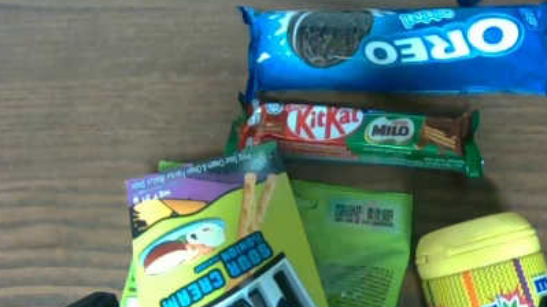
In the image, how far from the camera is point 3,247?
0.26 m

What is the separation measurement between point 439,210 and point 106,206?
18.6 centimetres

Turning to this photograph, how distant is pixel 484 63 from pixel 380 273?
0.13m

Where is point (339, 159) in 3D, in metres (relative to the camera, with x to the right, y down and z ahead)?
(0.037, 0.004, 0.248)

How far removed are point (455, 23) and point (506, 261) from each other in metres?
0.13

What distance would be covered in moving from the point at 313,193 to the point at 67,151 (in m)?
0.14

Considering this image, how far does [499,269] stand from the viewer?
0.577 ft

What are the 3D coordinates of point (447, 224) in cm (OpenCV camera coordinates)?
(9.7, 3.9, 23.7)

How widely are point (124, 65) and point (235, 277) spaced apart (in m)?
0.16

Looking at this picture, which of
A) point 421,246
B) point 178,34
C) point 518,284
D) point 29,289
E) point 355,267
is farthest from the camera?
point 178,34

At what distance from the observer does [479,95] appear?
0.26m

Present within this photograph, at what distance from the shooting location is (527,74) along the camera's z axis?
0.23m

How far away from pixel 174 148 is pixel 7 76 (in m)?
0.12

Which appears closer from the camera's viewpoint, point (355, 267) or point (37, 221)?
point (355, 267)

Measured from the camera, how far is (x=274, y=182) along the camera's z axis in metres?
0.22

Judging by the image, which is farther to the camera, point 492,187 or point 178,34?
point 178,34

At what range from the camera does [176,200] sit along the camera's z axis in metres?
0.22

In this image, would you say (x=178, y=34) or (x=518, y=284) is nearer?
(x=518, y=284)

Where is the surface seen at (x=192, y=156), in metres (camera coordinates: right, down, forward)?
(-0.045, 0.002, 0.263)

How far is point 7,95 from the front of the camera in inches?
11.25

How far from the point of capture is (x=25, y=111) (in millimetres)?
281

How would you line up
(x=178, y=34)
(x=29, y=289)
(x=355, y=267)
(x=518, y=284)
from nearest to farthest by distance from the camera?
(x=518, y=284) < (x=355, y=267) < (x=29, y=289) < (x=178, y=34)

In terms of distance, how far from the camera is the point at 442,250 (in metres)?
0.19
